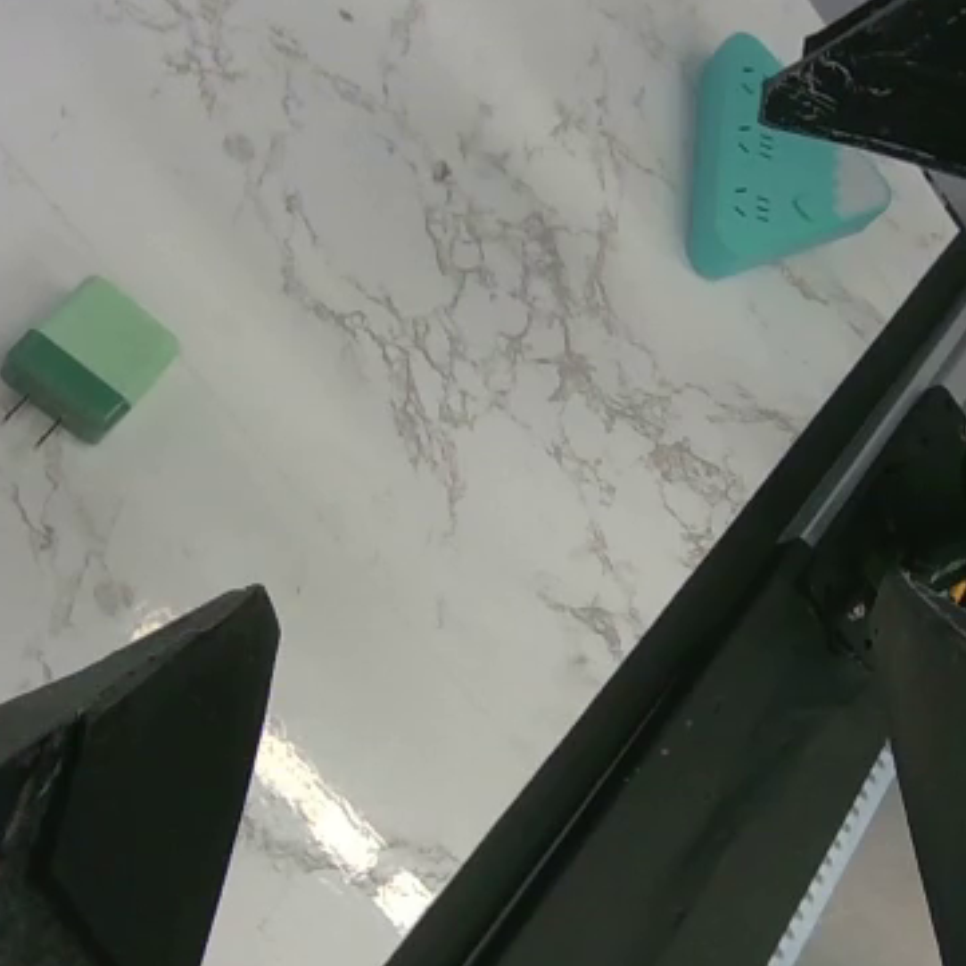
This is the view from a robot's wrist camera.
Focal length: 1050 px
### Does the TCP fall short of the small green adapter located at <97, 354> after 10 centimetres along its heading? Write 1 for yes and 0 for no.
1

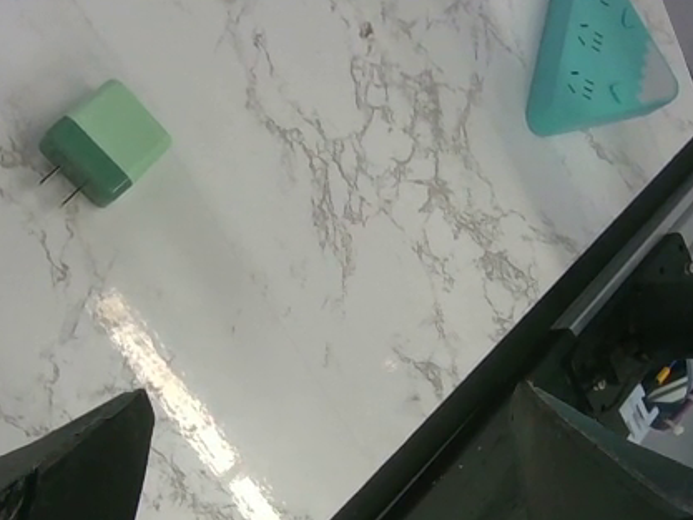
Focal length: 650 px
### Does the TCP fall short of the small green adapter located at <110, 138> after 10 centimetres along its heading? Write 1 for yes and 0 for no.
1

